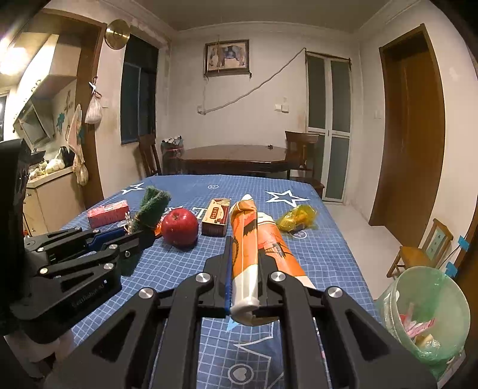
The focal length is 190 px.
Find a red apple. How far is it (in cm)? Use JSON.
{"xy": [179, 226], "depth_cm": 32.3}
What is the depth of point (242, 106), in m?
2.074
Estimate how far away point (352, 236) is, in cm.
154.1
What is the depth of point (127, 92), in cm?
148.4
